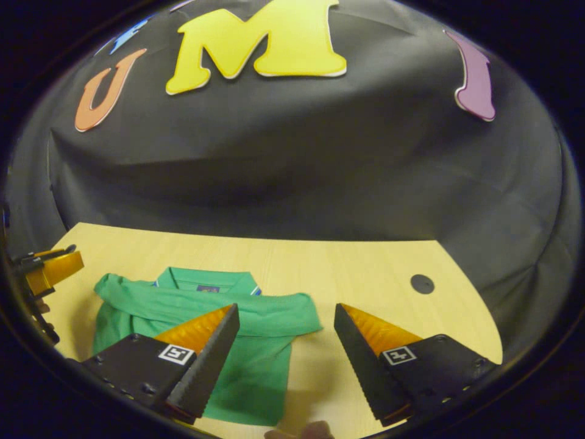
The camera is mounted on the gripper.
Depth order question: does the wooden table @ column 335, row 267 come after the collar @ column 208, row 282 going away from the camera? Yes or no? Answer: yes
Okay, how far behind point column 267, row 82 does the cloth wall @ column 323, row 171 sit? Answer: about 9.4 cm
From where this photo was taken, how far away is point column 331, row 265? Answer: about 32.6 cm
